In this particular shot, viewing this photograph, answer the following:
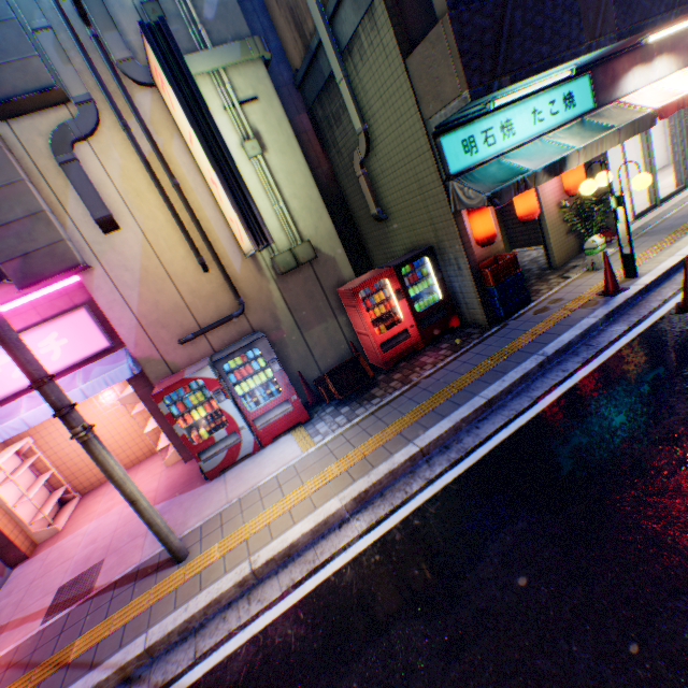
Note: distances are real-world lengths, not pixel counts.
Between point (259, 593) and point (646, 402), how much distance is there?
214 inches

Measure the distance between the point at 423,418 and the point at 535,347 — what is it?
2488mm

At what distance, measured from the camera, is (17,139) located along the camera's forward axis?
226 inches

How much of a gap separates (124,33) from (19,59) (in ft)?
5.72

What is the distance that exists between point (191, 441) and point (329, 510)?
3465mm

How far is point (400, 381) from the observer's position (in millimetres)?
7277

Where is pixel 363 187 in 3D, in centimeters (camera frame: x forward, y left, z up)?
(887, -51, 403)

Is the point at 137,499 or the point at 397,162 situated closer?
the point at 137,499

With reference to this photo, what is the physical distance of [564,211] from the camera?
890cm

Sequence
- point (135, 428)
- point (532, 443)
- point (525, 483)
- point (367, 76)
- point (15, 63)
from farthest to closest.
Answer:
point (135, 428), point (367, 76), point (15, 63), point (532, 443), point (525, 483)

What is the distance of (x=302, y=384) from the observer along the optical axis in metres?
7.97

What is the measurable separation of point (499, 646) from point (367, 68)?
9.18m

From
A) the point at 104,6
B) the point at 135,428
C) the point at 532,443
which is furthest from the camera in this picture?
the point at 135,428

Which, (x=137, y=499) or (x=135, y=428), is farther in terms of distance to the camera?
(x=135, y=428)

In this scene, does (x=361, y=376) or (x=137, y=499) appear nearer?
(x=137, y=499)

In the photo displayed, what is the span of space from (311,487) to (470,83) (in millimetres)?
6828

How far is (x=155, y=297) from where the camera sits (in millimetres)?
6805

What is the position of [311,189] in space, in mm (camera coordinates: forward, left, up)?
(7637, 728, 3425)

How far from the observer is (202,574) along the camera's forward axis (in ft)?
15.3

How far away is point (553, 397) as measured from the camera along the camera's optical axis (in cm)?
518

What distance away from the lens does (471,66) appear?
5414 mm

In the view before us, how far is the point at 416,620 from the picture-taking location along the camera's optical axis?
3262 millimetres

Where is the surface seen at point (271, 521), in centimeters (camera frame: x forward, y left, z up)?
(502, 106, -260)
